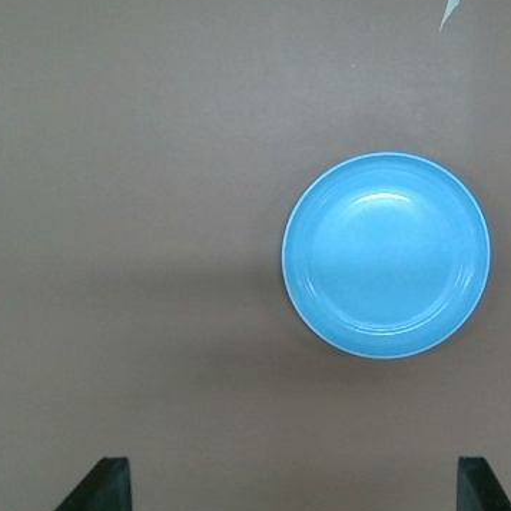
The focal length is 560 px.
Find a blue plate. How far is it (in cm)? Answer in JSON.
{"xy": [385, 246], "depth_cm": 53.9}
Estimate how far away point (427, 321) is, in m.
0.546
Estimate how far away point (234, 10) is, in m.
0.506
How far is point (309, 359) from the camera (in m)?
0.559
